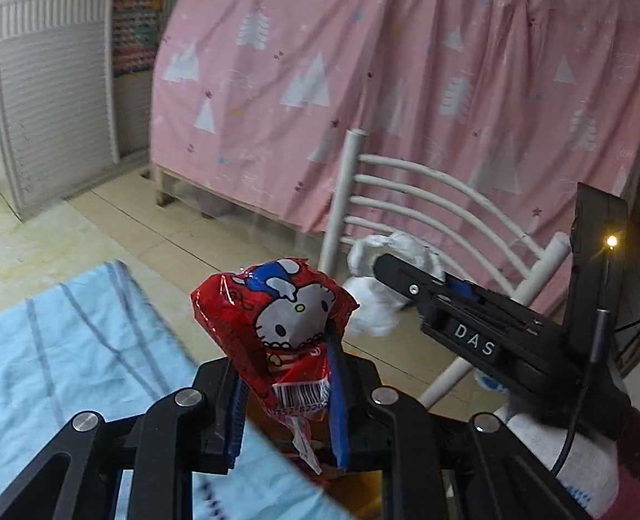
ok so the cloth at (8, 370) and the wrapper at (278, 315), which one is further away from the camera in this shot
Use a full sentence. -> Comparing the cloth at (8, 370) with the wrapper at (278, 315), the object at greater depth is the cloth.
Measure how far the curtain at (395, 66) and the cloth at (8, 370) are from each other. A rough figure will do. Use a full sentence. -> Between the curtain at (395, 66) and the cloth at (8, 370), the distance is 126 centimeters.
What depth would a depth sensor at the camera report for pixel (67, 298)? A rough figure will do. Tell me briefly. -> Pixel (67, 298) appears at a camera distance of 26 centimeters.
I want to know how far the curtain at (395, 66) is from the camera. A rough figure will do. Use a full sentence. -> Seen from the camera, the curtain at (395, 66) lies at a depth of 102 centimeters.
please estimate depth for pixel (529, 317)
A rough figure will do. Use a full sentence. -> In this image, the depth of pixel (529, 317) is roughly 19 centimeters.
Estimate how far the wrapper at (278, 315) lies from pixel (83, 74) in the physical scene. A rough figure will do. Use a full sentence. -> The straight-line distance between pixel (83, 74) and the wrapper at (278, 315) is 206 centimeters.
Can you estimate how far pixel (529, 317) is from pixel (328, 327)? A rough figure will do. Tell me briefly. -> The straight-line distance between pixel (328, 327) and pixel (529, 317) is 16 centimeters.
